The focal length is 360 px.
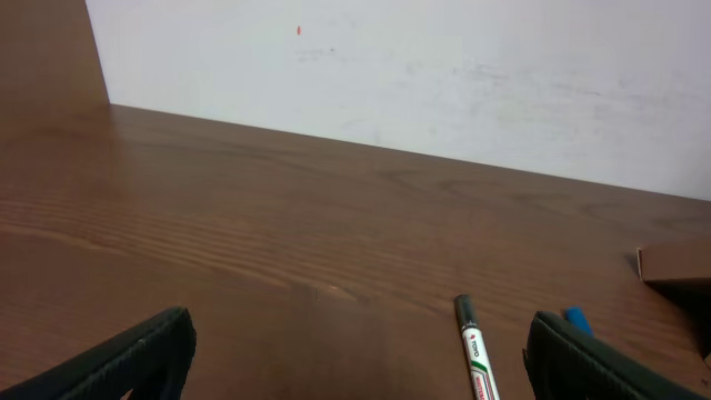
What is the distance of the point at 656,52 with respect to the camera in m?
0.492

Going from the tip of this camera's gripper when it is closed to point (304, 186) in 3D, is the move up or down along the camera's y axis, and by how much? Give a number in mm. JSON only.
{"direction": "up", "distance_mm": 54}

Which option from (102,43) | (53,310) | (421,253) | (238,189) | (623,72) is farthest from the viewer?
(102,43)

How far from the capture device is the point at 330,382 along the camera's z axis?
0.839ft

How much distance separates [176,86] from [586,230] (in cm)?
70.5

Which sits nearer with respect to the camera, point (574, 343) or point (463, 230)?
point (574, 343)

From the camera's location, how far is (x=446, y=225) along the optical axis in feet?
1.466

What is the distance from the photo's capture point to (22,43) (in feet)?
1.754

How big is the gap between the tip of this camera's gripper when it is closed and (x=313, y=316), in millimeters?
223

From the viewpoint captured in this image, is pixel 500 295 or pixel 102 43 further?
pixel 102 43

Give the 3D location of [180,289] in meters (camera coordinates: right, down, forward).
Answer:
(-0.156, 0.078, 0.316)

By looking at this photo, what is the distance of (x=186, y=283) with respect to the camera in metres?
0.323

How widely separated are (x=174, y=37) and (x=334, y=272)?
52.5 cm

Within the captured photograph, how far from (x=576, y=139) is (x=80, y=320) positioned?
2.165 ft

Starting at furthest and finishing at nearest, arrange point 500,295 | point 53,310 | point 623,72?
point 623,72, point 500,295, point 53,310

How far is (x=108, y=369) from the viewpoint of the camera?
6.5 cm

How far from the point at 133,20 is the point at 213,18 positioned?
0.499ft

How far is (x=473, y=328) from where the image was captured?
291 millimetres

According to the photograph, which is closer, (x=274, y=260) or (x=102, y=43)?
(x=274, y=260)

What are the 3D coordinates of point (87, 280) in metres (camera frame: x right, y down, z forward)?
(-0.238, 0.070, 0.314)

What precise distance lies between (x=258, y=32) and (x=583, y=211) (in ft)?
1.864

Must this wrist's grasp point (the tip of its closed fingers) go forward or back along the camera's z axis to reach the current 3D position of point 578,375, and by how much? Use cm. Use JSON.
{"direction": "back", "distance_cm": 2.2}

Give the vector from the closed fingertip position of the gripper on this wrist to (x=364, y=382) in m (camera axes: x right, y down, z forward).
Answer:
(0.006, 0.097, 0.163)

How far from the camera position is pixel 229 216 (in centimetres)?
41.9

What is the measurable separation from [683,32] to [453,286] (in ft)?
1.554

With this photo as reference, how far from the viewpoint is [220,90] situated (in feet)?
2.116

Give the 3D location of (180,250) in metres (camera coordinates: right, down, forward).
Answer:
(-0.178, 0.050, 0.360)
